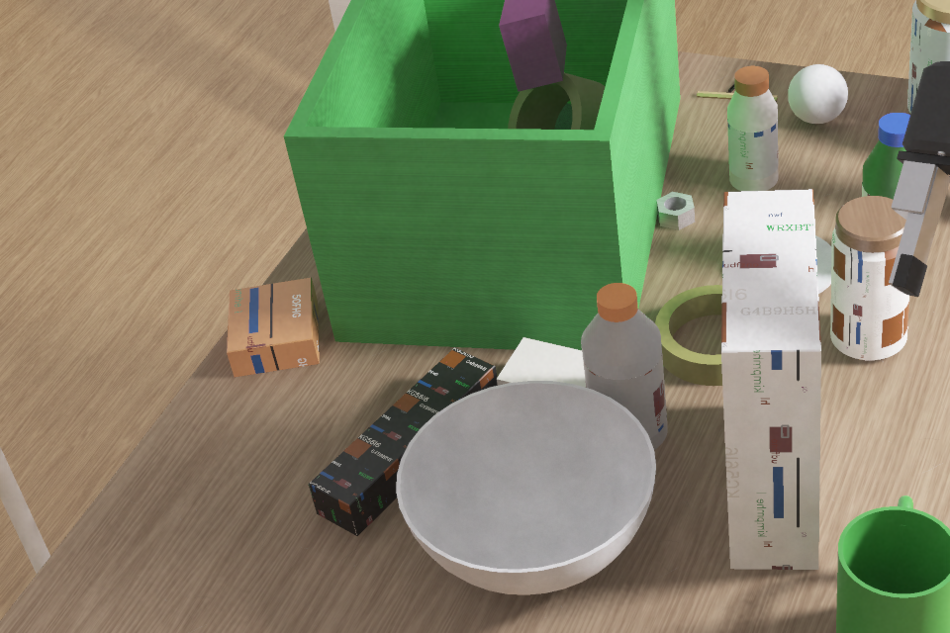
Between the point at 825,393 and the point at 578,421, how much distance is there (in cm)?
21.0

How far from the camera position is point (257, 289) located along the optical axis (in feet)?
4.75

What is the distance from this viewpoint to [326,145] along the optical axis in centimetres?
128.0

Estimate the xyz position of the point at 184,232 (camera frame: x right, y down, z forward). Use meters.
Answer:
(-0.524, -0.151, 2.933)

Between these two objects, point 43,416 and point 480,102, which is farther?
point 43,416

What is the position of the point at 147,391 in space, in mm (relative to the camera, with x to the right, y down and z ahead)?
(-528, 121, 2622)

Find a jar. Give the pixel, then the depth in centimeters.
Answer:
[864,279], 126.0 centimeters

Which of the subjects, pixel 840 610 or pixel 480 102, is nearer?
pixel 840 610

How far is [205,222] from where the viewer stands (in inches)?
116.12

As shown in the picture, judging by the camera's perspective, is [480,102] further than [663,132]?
Yes

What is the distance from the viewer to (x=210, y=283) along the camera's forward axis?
9.226 ft

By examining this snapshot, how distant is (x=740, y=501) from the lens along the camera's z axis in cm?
113.0

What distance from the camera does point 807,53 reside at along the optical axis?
3.10 m

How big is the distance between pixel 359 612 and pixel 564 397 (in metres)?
0.22

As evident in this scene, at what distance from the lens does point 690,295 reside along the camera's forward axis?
1374 millimetres

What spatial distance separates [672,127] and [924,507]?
524mm

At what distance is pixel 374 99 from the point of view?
1463mm

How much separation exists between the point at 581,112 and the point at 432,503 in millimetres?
418

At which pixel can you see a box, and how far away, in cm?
[771, 379], 104.9 cm
